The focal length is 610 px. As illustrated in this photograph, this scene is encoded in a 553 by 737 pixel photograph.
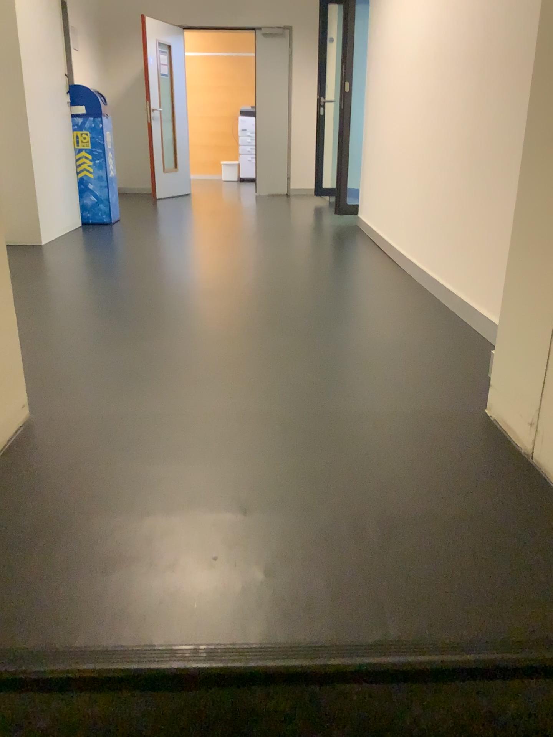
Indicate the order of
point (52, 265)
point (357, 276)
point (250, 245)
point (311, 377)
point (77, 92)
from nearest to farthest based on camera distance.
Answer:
point (311, 377) → point (357, 276) → point (52, 265) → point (250, 245) → point (77, 92)

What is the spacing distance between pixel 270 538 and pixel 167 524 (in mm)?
203

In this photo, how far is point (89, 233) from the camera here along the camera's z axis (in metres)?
4.77

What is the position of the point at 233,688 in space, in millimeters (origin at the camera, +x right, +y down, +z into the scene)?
(-60, 468, 875)

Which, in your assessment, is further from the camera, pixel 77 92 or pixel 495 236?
pixel 77 92

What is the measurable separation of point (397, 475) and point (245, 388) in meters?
0.62

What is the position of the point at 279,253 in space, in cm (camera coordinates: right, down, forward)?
(3, -69, 393)

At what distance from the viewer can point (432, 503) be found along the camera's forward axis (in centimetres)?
124

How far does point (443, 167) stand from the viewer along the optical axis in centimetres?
281

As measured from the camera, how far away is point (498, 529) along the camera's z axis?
116 centimetres

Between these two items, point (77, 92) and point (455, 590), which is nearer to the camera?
point (455, 590)

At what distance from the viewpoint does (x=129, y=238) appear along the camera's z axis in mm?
4500

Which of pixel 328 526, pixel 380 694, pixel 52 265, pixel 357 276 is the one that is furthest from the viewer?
pixel 52 265

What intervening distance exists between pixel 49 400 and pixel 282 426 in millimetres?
670

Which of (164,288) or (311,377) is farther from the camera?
(164,288)

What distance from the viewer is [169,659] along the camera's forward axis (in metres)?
0.87

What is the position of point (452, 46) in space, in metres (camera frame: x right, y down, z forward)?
(0.77, -1.36, 2.66)

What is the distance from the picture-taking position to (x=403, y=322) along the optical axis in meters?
2.50

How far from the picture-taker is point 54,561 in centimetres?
107

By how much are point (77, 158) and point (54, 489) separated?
4.12 m

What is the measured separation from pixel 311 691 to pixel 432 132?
2734 mm

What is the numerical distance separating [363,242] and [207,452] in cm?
322

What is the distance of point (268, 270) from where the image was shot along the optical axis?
3.43m
